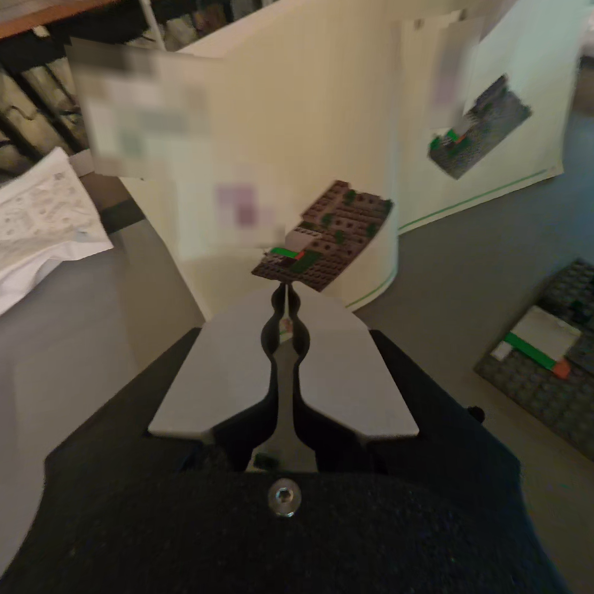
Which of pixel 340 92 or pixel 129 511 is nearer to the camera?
pixel 129 511

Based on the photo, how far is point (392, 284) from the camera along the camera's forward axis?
248 millimetres

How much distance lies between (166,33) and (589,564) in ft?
12.246

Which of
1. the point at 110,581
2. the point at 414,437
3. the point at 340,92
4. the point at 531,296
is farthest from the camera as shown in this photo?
the point at 531,296

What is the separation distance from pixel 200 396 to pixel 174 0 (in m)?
1.697

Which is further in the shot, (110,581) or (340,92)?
(340,92)

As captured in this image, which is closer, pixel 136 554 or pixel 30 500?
pixel 136 554

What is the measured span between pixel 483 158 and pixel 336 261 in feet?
0.590

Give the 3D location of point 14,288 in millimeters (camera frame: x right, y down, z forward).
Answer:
(-265, -8, 256)

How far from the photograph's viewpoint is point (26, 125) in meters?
1.996

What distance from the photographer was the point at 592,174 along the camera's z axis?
0.289 metres

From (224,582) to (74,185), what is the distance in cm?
41.1

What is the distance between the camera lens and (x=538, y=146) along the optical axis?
0.877ft

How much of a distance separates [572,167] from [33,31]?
5.428ft

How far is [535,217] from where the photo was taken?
270 mm

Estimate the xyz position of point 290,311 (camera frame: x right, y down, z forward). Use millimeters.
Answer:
(-3, 6, 121)

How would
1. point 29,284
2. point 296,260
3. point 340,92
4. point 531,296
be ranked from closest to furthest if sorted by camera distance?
point 340,92, point 296,260, point 531,296, point 29,284

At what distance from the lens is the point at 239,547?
0.138 feet

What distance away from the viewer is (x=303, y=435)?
7.5 centimetres

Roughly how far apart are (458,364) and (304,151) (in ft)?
0.594

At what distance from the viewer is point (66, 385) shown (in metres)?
0.229

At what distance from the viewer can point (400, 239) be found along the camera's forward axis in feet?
0.884

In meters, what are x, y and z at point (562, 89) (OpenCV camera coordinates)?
(0.224, -0.176, 0.249)
